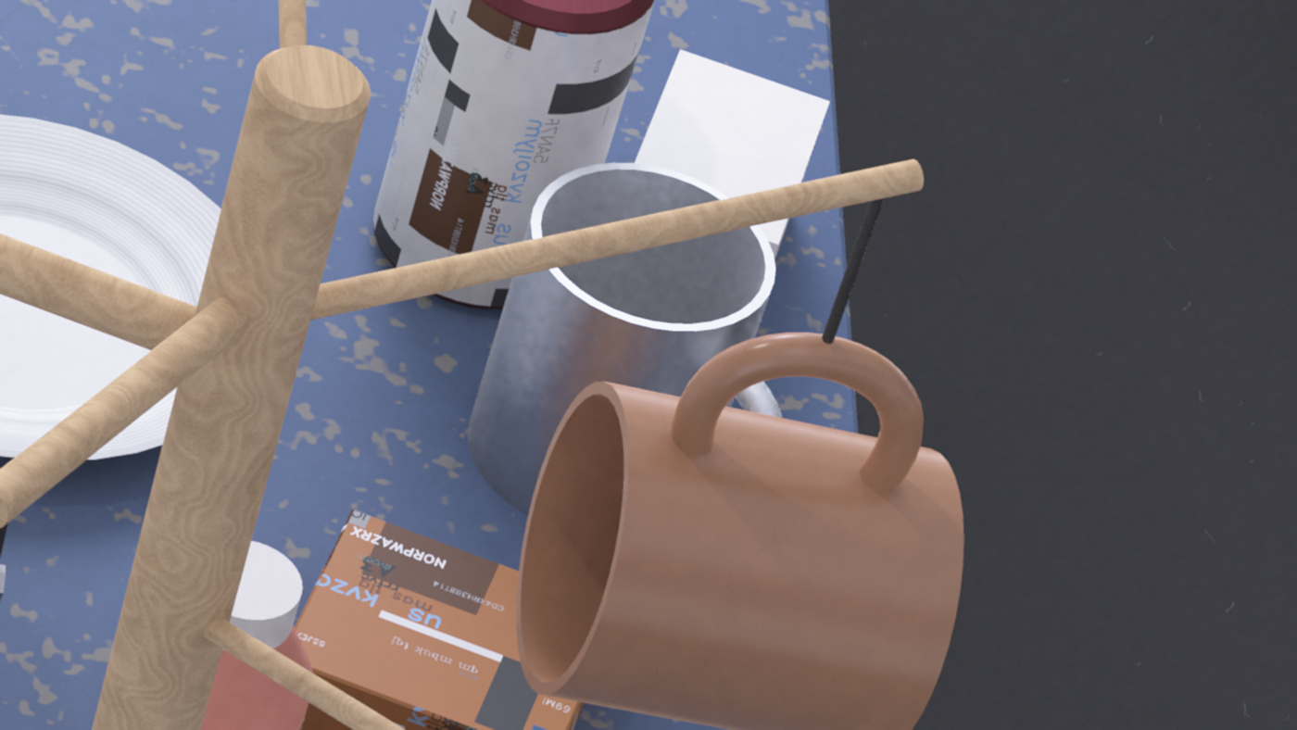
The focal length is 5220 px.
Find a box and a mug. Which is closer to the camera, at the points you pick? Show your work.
Box: pixel (421, 635), depth ≈ 150.1 cm
Mug: pixel (743, 551), depth ≈ 118.1 cm
Depths: 118.1 < 150.1
Closer to the camera: mug
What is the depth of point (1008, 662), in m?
2.783
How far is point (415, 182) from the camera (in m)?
1.636
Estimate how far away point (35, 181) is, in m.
1.638
